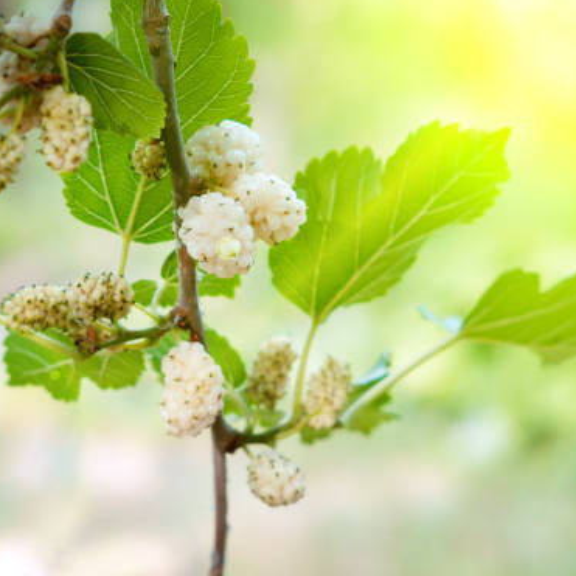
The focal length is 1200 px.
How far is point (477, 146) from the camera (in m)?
0.236
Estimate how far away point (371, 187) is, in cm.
25.4
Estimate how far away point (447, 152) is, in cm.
23.9
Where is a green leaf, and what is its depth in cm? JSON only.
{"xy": [381, 213], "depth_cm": 24.7}
